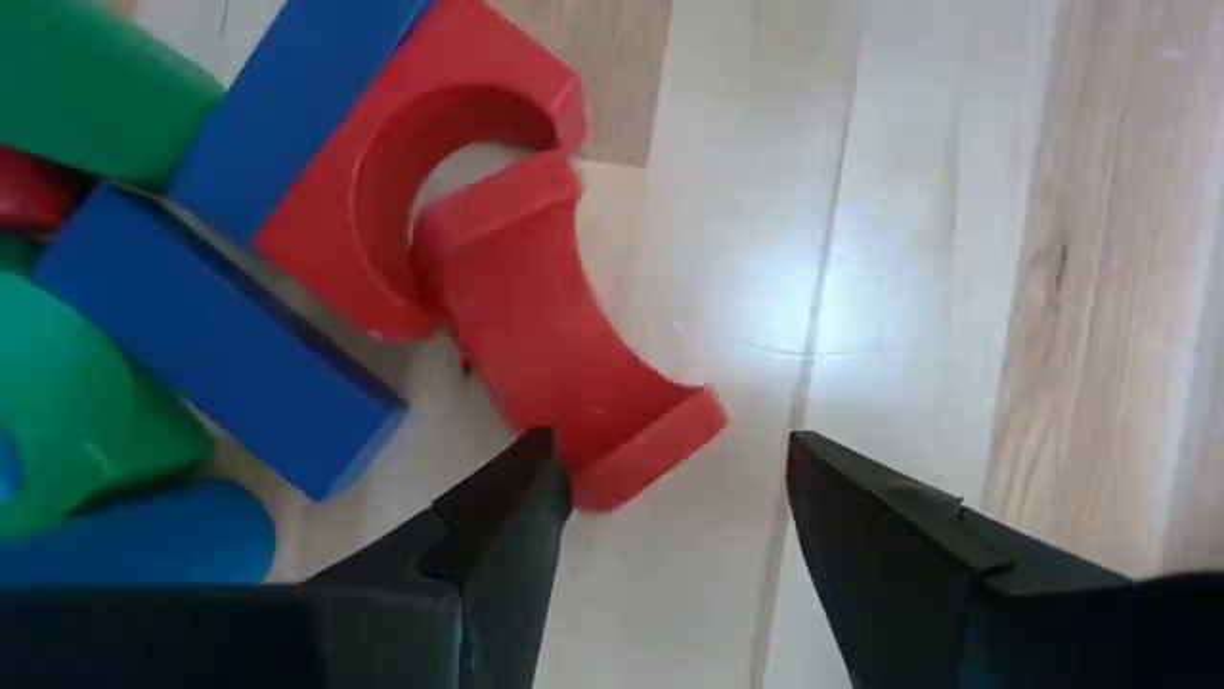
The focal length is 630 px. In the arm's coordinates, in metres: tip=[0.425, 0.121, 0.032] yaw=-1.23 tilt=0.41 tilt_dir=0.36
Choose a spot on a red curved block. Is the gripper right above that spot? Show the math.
Red curved block: pixel (565, 355)
Spot straight below the gripper: (682, 455)
Offset right in the image ≈ -0.021 m
Offset up in the image ≈ 0.018 m
Image right, in the arm's axes = (cos(yaw), sin(yaw)) = (cos(-1.23), sin(-1.23)) = (0.334, -0.942)
Image up, in the arm's axes = (-sin(yaw), cos(yaw)) = (0.942, 0.334)
Move = offset right × image right + offset up × image up = -0.021 × (0.334, -0.942) + 0.018 × (0.942, 0.334) = (0.010, 0.026) m
New position = tip + move = (0.425, 0.121) + (0.010, 0.026) = (0.435, 0.147) m
Distance to move = √(0.010² + 0.026²) = 0.028 m
Lined up (within 0.02 m)? 0.028 ≥ 0.02, so no
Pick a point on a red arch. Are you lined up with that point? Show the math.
Red arch: pixel (414, 173)
Spot straight below the gripper: (682, 455)
Offset right in the image ≈ -0.054 m
Offset up in the image ≈ 0.056 m
Image right, in the arm's axes = (cos(yaw), sin(yaw)) = (cos(-1.23), sin(-1.23)) = (0.334, -0.942)
Image up, in the arm's axes = (-sin(yaw), cos(yaw)) = (0.942, 0.334)
Move = offset right × image right + offset up × image up = -0.054 × (0.334, -0.942) + 0.056 × (0.942, 0.334) = (0.035, 0.070) m
New position = tip + move = (0.425, 0.121) + (0.035, 0.070) = (0.460, 0.191) m
Distance to move = √(0.035² + 0.070²) = 0.078 m
Lined up (within 0.02 m)? 0.078 ≥ 0.02, so no
